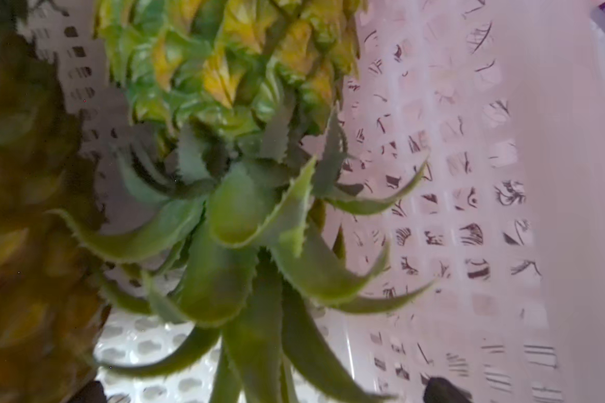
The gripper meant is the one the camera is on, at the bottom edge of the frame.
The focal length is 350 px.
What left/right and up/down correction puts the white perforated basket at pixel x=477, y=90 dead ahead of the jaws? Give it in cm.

6.0 right; 7.0 up

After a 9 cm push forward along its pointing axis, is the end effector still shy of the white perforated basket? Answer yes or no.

No

